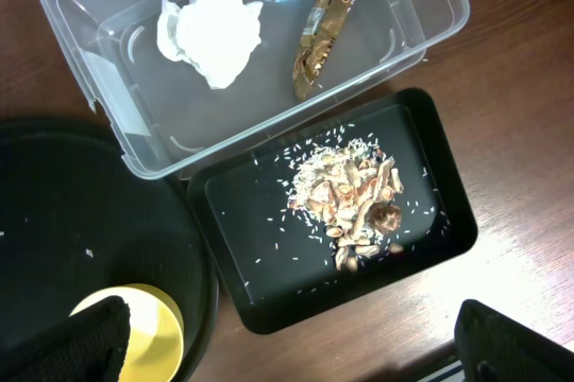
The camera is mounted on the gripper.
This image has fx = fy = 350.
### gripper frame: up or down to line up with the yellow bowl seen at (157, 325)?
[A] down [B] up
[A]

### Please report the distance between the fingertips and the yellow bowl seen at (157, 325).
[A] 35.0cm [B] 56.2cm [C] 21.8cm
[A]

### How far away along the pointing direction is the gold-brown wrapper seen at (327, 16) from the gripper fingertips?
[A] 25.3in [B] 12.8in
[B]

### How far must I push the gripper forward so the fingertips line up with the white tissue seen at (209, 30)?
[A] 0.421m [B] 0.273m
[B]

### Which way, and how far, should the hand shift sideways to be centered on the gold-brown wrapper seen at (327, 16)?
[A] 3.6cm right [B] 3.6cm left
[A]

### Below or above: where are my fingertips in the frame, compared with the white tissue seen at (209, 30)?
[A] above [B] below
[B]

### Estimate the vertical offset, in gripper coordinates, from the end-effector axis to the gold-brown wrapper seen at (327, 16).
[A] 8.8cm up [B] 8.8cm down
[A]

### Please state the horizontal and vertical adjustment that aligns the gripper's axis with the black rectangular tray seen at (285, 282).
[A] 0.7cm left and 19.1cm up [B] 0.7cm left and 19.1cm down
[B]

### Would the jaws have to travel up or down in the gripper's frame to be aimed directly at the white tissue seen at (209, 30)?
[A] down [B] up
[B]

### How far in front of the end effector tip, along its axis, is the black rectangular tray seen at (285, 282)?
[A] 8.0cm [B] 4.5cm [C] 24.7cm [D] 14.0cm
[C]

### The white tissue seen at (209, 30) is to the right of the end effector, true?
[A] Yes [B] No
[B]

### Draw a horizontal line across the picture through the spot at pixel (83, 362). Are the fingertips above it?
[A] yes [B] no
[A]

